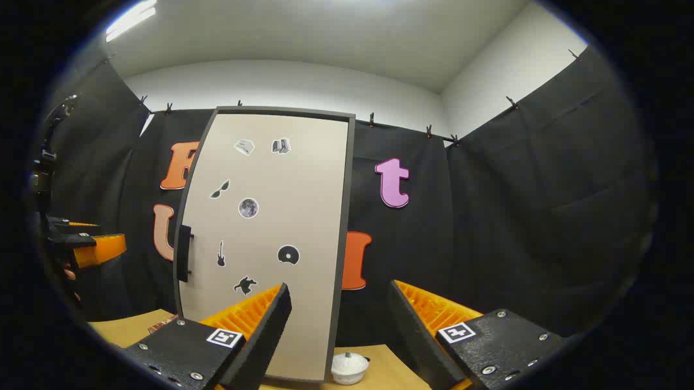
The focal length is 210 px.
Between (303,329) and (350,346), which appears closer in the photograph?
(303,329)

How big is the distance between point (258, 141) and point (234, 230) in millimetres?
255

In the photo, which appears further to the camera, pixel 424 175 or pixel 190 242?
pixel 424 175

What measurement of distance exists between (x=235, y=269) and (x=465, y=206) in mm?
1082

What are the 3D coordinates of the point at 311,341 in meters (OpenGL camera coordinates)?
(-0.073, -0.377, -0.354)

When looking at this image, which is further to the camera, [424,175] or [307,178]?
[424,175]

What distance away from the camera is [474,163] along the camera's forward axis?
3.231ft

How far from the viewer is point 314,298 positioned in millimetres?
388

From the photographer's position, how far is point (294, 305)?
1.236ft

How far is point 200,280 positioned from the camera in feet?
1.166

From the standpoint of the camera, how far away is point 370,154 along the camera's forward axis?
1133mm

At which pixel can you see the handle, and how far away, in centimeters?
(184, 253), 33.7 centimeters

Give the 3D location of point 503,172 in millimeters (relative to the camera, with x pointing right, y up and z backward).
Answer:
(760, 117, -785)

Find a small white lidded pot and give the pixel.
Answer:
[349, 367]

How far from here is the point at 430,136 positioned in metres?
1.218

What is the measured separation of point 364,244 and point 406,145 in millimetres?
695

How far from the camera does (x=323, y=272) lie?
1.338ft

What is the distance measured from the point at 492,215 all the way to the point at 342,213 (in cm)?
80.6

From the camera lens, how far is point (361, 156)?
1121 mm
